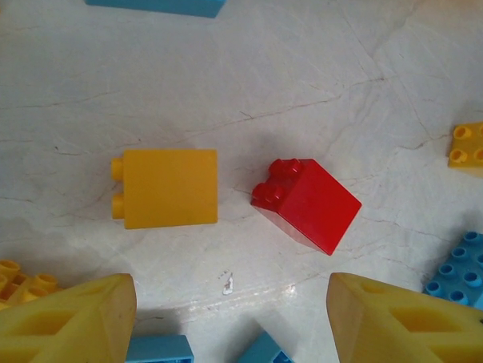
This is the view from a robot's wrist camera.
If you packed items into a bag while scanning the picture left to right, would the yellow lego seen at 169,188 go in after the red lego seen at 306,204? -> no
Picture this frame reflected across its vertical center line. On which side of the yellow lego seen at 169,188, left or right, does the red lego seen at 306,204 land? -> left
